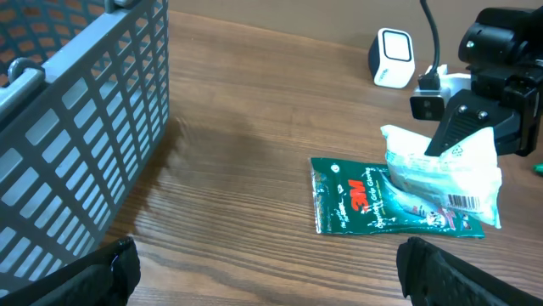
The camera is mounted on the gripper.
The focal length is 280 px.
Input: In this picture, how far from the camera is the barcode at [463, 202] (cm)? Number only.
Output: 25.0
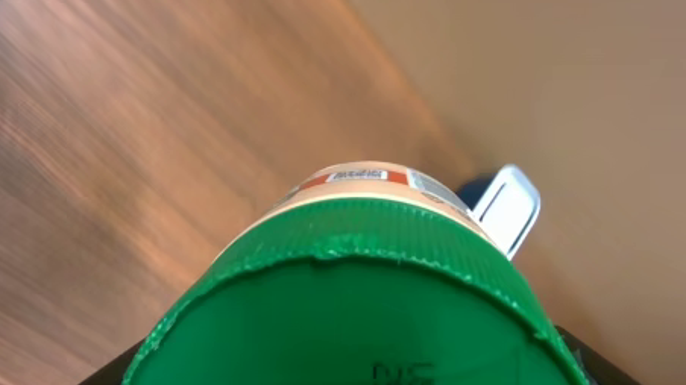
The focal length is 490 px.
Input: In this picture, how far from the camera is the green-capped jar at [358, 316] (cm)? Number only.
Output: 6.5
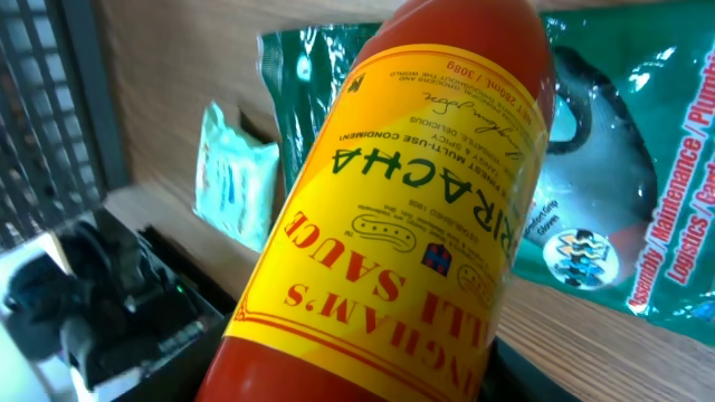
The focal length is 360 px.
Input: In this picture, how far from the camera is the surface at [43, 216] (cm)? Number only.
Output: 45.2
